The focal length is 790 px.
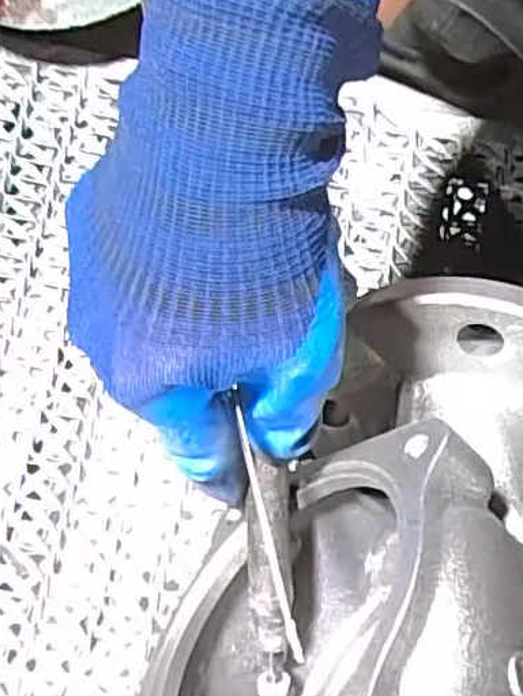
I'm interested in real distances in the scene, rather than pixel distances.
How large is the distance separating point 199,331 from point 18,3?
32.2 centimetres

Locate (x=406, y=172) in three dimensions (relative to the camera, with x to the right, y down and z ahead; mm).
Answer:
(85, -103, 453)

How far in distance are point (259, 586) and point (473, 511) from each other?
0.09 metres

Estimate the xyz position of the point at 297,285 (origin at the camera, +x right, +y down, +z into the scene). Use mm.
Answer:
(10, -16, 203)

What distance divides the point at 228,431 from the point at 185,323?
2.05 inches

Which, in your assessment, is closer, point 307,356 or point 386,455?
point 307,356

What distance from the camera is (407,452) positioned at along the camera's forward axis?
24.4 centimetres

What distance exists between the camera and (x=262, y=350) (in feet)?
0.69

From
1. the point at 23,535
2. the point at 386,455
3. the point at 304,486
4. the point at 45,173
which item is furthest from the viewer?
the point at 45,173

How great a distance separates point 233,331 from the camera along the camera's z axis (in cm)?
20.7

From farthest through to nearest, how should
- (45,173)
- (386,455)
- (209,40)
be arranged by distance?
(45,173) > (386,455) > (209,40)

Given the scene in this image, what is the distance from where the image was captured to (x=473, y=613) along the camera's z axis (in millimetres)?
201

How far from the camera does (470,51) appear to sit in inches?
20.95

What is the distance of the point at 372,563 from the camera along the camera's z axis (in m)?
0.32

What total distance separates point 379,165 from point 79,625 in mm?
301

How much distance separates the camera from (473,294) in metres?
0.29

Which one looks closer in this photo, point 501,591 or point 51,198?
point 501,591

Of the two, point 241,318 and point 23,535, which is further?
point 23,535

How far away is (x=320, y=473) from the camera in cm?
28.2

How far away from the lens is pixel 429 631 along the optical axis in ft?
0.65

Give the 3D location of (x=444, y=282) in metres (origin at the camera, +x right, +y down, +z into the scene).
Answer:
(0.071, -0.025, 0.298)

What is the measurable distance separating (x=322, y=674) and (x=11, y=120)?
0.36m

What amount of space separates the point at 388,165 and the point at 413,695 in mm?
331
